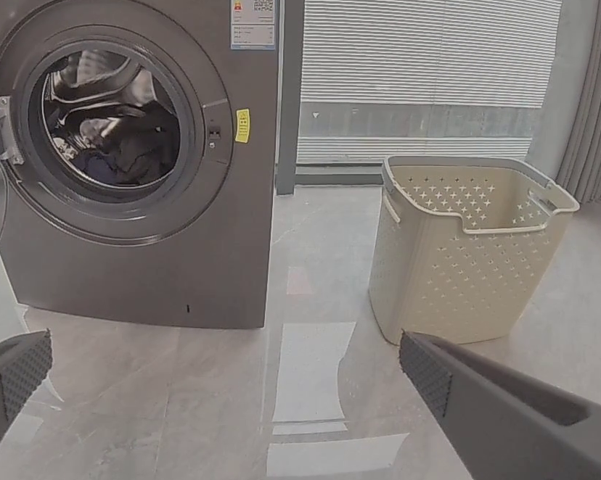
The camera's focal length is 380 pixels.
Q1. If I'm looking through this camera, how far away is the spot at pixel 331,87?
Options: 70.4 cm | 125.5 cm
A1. 125.5 cm

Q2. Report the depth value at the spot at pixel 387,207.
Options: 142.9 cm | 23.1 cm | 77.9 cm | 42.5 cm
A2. 77.9 cm

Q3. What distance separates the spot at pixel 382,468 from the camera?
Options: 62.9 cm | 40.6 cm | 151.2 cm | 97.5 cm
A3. 62.9 cm

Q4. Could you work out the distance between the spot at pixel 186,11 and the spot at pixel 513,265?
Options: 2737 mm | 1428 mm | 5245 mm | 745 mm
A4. 745 mm

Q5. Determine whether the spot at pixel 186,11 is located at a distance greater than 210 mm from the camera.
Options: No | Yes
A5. Yes

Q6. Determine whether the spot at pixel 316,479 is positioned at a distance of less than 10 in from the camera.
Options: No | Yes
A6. No

